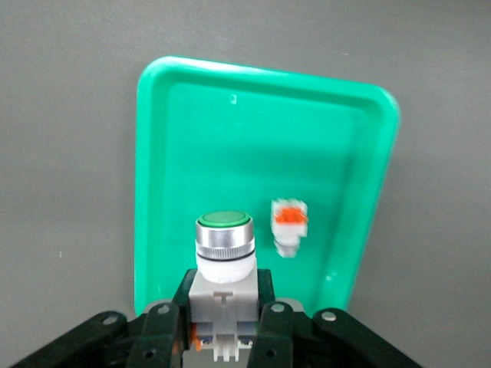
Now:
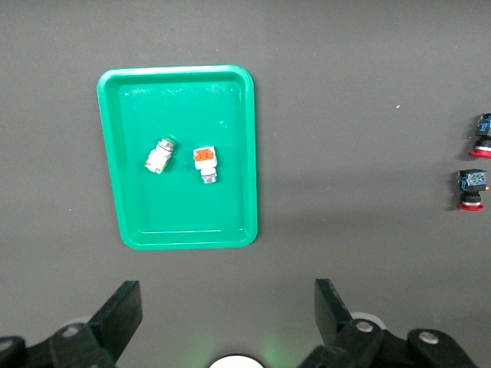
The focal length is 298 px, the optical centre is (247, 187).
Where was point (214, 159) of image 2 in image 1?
[304, 226]
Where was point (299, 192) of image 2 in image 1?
[406, 279]
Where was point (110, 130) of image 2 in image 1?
[149, 155]
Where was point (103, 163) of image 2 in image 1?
[126, 197]
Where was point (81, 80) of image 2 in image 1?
[112, 64]
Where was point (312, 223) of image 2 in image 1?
[411, 321]
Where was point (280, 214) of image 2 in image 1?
[370, 304]
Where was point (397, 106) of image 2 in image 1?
out of view
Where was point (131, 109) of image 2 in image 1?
[186, 123]
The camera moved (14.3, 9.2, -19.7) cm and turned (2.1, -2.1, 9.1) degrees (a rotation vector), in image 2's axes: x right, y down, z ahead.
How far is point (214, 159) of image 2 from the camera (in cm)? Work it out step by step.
Match in image 1: (304, 226)
Lens distortion: small
Corrected for the turn = (304, 226) rotated by (-2.1, 2.1, -9.1) degrees = (322, 227)
Shift in x = 322 − 214 = 108 px
Pixels from centre = 322 − 247 = 75 px
Depth = (focal length × move right − pixels from centre × move ahead) / shift = (298 × 14.3 − 75 × (-19.7)) / 108 = (4261.4 − (-1477.5)) / 108 = 5738.9 / 108 = 53.1 cm
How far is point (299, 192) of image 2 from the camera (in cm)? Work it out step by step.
Match in image 1: (406, 279)
Lens distortion: small
Corrected for the turn = (406, 279) rotated by (-2.1, 2.1, -9.1) degrees = (436, 265)
Shift in x = 436 − 299 = 137 px
Pixels from centre = 436 − 247 = 189 px
Depth = (focal length × move right − pixels from centre × move ahead) / shift = (298 × 14.3 − 189 × (-19.7)) / 137 = (4261.4 − (-3723.3)) / 137 = 7984.7 / 137 = 58.3 cm
